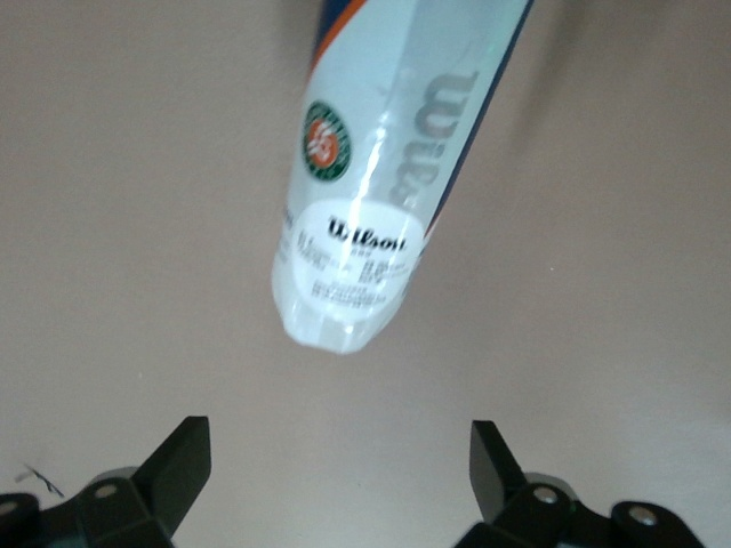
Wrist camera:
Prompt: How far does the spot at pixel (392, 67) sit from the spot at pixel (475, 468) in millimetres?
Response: 136mm

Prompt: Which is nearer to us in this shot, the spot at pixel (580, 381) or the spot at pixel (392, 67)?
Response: The spot at pixel (392, 67)

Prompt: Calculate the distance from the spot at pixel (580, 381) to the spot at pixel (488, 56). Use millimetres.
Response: 295mm

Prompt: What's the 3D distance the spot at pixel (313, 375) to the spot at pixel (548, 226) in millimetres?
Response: 222mm

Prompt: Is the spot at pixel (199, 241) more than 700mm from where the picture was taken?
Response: No

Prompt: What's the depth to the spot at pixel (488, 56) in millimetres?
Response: 148mm

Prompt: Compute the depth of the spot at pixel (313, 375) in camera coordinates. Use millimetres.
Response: 377mm

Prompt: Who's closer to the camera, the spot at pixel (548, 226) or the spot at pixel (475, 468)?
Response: The spot at pixel (475, 468)

